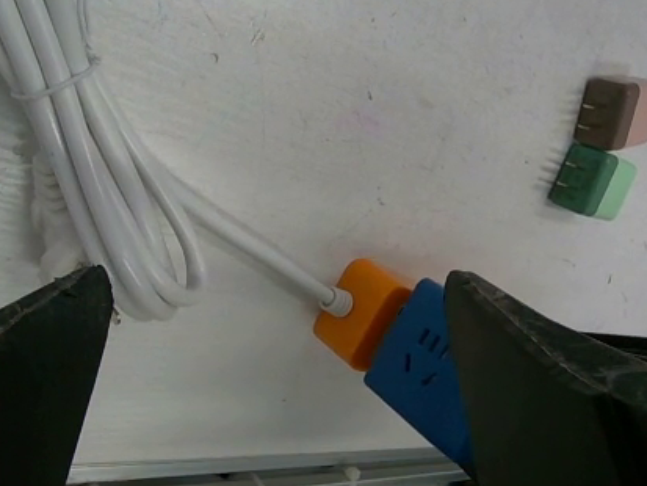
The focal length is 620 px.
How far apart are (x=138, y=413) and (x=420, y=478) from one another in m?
0.255

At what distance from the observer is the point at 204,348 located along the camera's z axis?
0.954 feet

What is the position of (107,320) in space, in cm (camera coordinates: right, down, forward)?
(-5.4, 1.9, 15.3)

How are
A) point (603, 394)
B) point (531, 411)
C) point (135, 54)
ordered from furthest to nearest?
point (135, 54) > point (531, 411) > point (603, 394)

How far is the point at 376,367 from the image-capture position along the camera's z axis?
0.303 metres

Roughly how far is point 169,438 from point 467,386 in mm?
210

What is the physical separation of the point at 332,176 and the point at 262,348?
0.309 ft

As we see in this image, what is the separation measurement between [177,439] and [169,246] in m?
0.110

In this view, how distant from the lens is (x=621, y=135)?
0.371 m

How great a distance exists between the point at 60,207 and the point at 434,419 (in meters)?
0.178

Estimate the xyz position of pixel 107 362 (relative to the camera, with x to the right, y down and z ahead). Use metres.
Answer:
(-0.093, 0.052, 0.263)

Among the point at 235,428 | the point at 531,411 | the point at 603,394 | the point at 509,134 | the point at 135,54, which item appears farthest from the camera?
the point at 509,134

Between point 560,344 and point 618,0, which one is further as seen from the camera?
point 618,0

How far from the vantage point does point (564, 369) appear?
8.7 cm

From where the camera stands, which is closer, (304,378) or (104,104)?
(104,104)

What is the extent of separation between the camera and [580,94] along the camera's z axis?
0.377 meters

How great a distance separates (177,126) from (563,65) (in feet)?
0.774

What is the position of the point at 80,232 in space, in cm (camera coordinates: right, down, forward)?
(-7.7, -0.3, 19.2)

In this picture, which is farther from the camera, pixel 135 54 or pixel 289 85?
pixel 289 85

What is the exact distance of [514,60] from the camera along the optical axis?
1.084 feet

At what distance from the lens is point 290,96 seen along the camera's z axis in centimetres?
26.0

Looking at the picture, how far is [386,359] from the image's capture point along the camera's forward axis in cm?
30.0

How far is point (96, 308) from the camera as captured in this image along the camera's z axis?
14.3 centimetres
